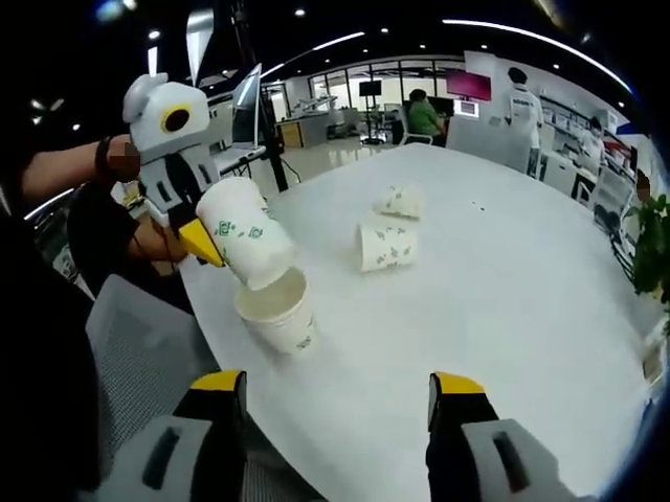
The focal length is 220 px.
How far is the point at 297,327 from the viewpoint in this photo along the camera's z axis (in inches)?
7.88

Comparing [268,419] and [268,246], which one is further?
[268,419]

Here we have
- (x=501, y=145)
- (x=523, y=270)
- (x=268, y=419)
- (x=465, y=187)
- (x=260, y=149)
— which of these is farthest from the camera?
(x=501, y=145)

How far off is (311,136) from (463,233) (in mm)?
4833

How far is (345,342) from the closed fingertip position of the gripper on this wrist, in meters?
0.133

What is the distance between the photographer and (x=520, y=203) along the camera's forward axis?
1.515 feet

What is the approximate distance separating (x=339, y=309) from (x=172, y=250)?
421 millimetres

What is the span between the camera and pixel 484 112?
2.456 m

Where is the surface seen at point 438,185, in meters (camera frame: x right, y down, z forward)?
(0.294, -0.240, 0.557)

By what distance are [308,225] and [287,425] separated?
379mm

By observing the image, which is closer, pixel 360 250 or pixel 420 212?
pixel 360 250

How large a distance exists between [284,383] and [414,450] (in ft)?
0.529

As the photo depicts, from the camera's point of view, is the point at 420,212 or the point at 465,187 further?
the point at 465,187

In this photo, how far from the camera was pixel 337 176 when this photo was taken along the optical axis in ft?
2.210

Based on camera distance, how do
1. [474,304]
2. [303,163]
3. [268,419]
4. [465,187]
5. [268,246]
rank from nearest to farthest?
[268,246] < [268,419] < [474,304] < [465,187] < [303,163]

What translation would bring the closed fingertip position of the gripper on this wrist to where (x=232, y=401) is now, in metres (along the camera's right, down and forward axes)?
(-0.052, -0.003, -0.060)

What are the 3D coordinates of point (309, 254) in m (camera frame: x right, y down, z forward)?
(-0.048, -0.025, 0.389)

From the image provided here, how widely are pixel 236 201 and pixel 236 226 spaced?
23 mm

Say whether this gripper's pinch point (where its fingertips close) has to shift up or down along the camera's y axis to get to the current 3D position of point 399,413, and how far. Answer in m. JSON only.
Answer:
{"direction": "down", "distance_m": 0.094}

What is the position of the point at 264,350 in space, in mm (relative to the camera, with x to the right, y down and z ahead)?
(-92, 106, 259)

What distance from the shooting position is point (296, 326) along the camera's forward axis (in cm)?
19.9

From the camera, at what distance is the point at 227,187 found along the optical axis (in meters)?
0.163

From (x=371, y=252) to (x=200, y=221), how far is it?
21.1 cm

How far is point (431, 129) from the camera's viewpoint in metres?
1.730

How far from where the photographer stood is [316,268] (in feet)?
1.186

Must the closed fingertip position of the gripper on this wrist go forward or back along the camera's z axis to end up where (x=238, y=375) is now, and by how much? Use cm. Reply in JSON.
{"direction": "back", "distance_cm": 4.1}

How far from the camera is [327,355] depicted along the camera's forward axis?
24.7cm
